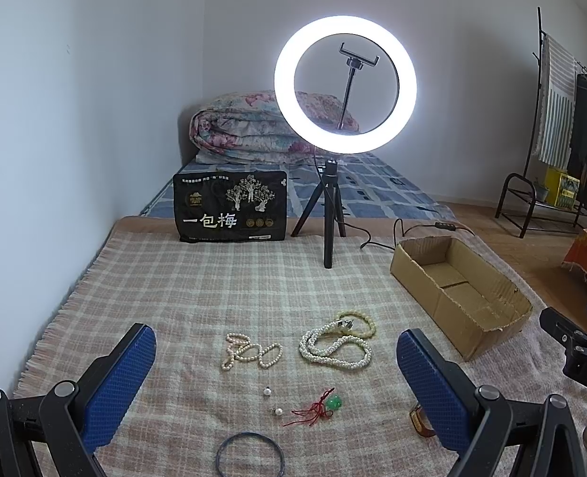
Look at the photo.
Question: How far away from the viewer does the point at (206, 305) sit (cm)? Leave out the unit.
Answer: 43.1

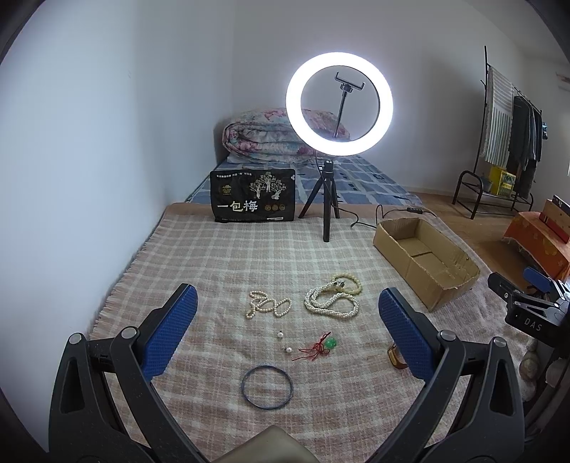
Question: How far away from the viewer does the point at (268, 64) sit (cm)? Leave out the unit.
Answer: 131.5

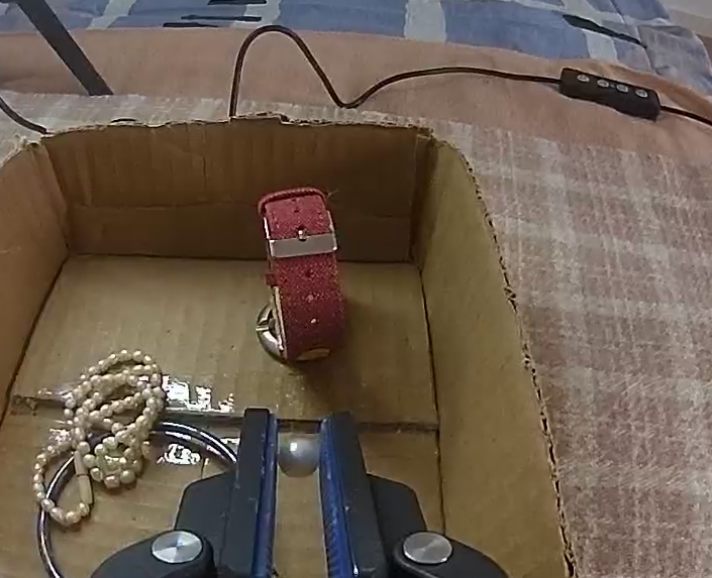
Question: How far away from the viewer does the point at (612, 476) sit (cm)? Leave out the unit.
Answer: 19.3

